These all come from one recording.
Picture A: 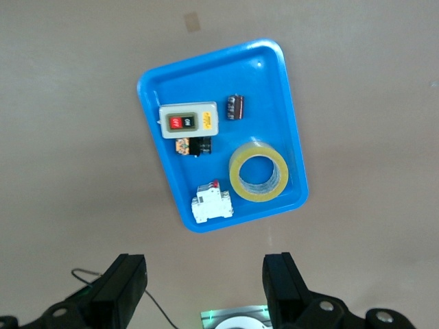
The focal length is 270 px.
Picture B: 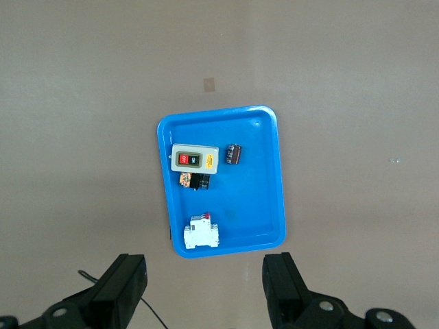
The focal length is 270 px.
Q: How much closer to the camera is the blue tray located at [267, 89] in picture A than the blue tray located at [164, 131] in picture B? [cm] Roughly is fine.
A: 8 centimeters
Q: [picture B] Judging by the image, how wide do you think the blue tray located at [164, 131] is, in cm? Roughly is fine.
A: 27 centimeters
